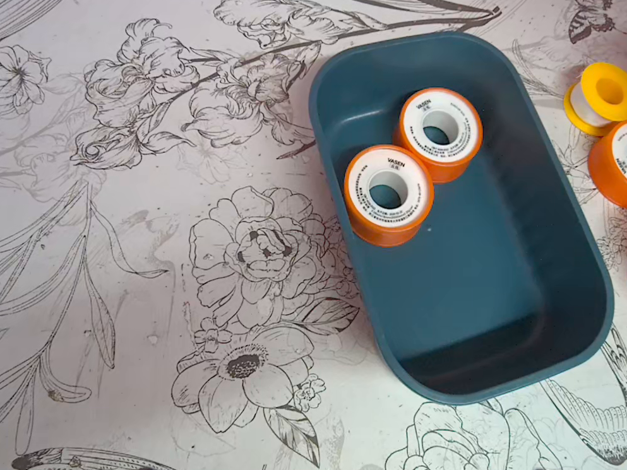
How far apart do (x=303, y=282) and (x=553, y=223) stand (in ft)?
0.63

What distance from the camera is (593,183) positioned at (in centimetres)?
36.3

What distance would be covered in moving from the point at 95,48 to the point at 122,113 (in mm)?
68

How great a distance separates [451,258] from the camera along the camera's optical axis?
33.2 centimetres

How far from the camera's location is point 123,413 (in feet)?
0.97

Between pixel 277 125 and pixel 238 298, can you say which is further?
pixel 277 125

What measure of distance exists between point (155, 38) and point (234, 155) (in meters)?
0.13

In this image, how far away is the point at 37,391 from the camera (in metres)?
0.30

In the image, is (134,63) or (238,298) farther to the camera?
(134,63)

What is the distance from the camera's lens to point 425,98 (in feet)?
1.15

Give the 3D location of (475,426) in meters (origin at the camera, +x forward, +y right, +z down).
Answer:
(0.293, 0.117, 0.130)

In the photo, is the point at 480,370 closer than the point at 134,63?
Yes

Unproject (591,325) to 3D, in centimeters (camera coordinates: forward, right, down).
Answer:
(26.5, 18.5, 5.6)

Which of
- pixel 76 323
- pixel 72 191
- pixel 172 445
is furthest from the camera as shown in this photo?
pixel 72 191

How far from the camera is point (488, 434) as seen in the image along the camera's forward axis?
0.956ft

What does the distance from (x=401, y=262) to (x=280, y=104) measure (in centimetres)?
16.7

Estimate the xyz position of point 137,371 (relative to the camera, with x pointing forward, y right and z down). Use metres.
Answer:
(0.304, -0.120, 0.089)

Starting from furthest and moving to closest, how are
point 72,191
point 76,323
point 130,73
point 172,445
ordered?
point 130,73, point 72,191, point 76,323, point 172,445

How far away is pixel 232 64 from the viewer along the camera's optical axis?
39.3cm

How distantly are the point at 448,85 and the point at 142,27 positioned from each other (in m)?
0.28

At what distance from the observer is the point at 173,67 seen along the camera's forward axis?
390mm

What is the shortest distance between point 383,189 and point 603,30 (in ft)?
0.98

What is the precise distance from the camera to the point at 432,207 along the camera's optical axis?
1.137 feet
